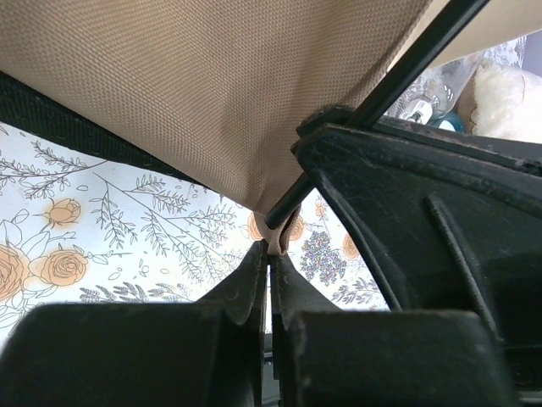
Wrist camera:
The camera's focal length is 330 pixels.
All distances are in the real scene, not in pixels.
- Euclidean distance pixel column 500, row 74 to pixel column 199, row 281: 0.506 m
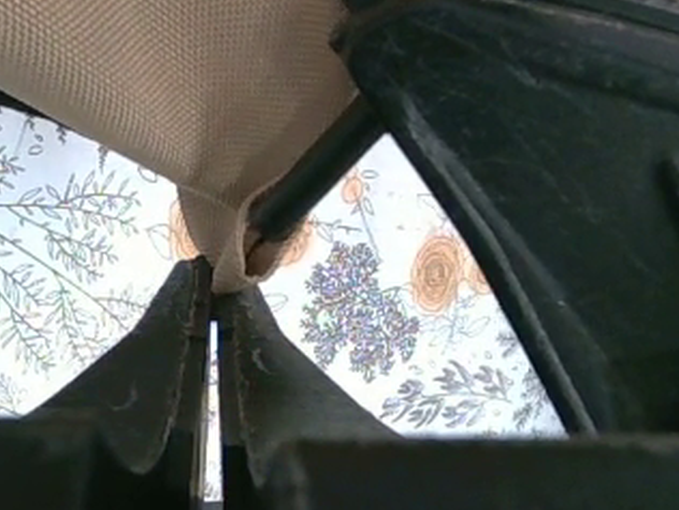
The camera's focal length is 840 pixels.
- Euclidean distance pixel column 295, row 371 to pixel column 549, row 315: 0.032 m
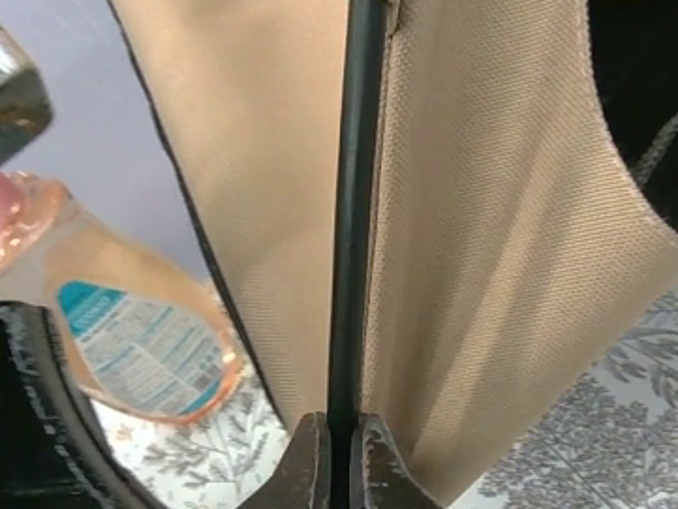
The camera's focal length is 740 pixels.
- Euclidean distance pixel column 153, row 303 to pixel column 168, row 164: 0.171 m
